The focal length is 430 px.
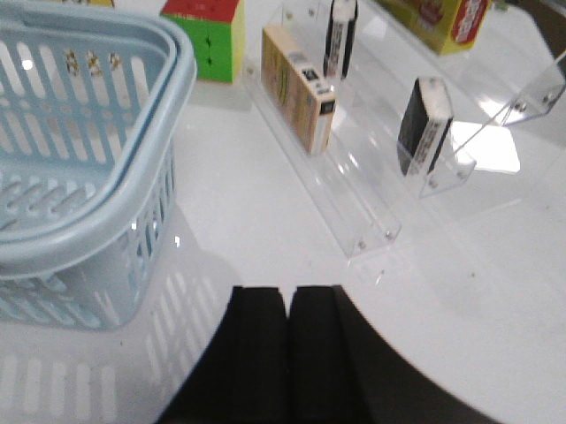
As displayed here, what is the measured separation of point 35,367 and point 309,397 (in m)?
0.347

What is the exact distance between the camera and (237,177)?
48.5 centimetres

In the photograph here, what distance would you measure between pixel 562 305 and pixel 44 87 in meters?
0.511

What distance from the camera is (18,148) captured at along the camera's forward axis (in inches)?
17.55

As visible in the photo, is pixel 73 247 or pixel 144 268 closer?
pixel 73 247

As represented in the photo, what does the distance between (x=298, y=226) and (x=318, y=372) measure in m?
0.366

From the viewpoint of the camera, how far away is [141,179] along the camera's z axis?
0.237 meters

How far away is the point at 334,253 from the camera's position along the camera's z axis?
43.2 cm

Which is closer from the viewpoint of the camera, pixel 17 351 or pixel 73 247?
pixel 73 247

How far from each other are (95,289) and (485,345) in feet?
1.054

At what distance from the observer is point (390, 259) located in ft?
1.418

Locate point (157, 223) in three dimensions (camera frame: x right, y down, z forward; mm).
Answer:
(-107, 19, 383)

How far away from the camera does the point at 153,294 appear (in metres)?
0.391

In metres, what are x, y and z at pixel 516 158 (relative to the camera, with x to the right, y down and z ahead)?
(0.289, -0.053, 0.538)

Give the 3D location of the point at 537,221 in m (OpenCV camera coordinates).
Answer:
(0.278, 0.021, 0.475)

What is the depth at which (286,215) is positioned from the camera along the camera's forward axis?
456 mm

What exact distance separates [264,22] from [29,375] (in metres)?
0.577

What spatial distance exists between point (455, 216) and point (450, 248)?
45 mm

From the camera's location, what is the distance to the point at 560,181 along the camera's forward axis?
0.517m

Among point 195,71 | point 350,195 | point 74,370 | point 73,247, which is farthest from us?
point 350,195

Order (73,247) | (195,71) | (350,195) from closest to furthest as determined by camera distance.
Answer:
(73,247) < (195,71) < (350,195)

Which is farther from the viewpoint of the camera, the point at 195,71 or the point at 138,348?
the point at 138,348

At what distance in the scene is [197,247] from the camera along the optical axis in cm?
42.5
